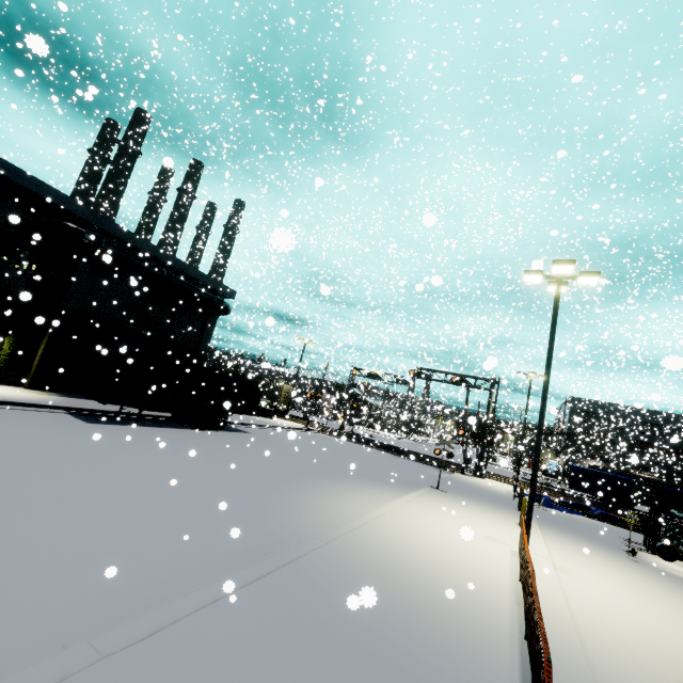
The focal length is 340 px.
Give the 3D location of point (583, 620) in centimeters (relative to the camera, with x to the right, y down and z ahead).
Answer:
(535, 617, 755)

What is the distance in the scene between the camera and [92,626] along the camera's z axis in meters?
4.29

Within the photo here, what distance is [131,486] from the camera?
927cm

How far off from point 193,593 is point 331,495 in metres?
8.82

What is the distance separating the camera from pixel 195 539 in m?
7.18

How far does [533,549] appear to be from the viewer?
11.7 m

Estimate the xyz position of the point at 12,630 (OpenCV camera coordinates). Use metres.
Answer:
(-3.83, 3.36, 3.97)

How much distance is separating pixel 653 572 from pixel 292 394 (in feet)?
56.4

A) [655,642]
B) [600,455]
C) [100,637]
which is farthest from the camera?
[600,455]

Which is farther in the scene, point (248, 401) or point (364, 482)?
point (248, 401)

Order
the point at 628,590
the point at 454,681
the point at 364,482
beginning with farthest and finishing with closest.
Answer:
the point at 364,482 → the point at 628,590 → the point at 454,681

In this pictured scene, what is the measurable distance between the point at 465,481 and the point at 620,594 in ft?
50.8

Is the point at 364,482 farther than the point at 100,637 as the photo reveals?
Yes

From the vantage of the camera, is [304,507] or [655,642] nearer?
[655,642]

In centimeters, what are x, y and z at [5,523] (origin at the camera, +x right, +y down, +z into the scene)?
(-598, 324, 609)

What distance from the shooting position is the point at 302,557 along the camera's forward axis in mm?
6945

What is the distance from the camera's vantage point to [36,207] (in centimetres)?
1845

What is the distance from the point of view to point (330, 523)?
33.2 feet

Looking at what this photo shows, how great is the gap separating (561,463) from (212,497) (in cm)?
7338

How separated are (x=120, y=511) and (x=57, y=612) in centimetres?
348

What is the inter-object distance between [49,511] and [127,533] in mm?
1666

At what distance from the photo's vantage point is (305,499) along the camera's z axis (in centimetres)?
1187

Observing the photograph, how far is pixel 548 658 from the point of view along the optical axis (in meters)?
3.53
